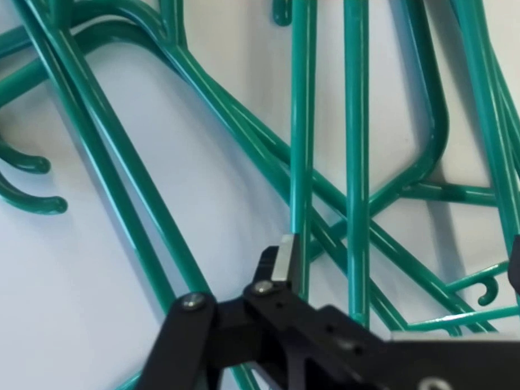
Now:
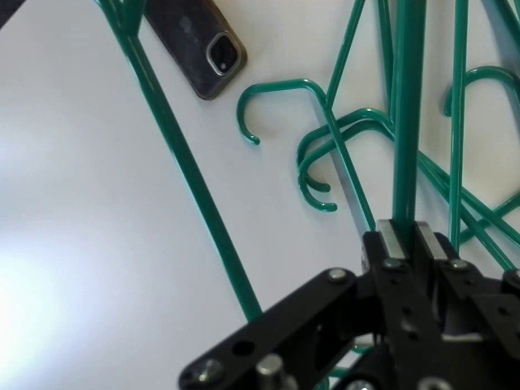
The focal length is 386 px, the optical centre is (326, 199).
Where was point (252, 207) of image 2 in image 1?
out of view
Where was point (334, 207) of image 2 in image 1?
[60, 205]
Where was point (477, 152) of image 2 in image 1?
[334, 100]
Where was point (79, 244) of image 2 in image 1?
out of view
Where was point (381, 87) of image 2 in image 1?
out of view
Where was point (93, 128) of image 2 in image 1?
out of view
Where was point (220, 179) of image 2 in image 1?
out of view
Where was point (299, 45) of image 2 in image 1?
out of view
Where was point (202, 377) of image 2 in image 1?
on the gripper
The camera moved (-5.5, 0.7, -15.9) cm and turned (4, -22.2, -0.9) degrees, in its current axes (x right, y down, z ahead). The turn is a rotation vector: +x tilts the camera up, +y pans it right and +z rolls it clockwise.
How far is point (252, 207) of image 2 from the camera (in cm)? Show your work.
Same point in image 1: out of view, so can't triangulate
Depth by eye ≈ 43.2 cm
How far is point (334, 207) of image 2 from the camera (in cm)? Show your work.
Same point in image 1: (60, 205)
Lens distortion: small
Without the rotation = (60, 205) rotated by (-4, 22.2, 0.9) degrees = (241, 227)
Disparity in x = 241 − 334 = -93 px
Pixels from centre = 241 − 326 = -85 px
Depth = (focal length × move right − pixels from centre × move ahead) / disparity = (386 × (-5.5) − (-85) × (-15.9)) / (-93) = (-2123 − 1351.5) / (-93) = -3474.5 / (-93) = 37.4 cm
